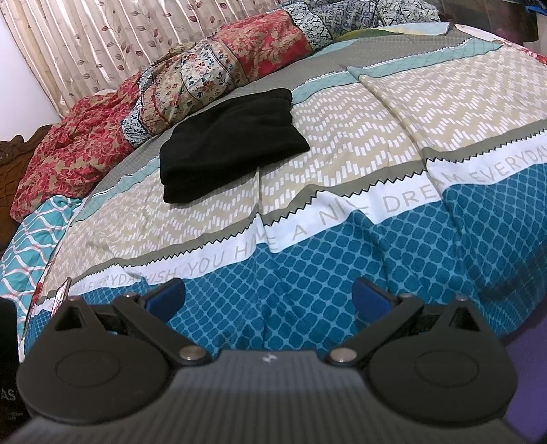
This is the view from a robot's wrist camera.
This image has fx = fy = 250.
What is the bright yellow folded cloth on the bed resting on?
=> The folded cloth is black, not yellow; it rests on a striped cover.
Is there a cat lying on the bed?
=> No, there is no cat on the bed.
Of the two, the black pants seen at (229, 140) and the curtain seen at (102, 34), which is closest to the camera?
=> The black pants
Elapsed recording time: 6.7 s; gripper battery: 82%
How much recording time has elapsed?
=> The elapsed recording time is 6.7 s.
Which is further off, the surface at (293, 331) or the surface at (256, 146)?
=> The surface at (256, 146)
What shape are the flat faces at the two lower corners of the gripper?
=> They are round, like discs.
What's the range from the camera to the surface at (248, 226)? [cm]
=> 26.2 cm
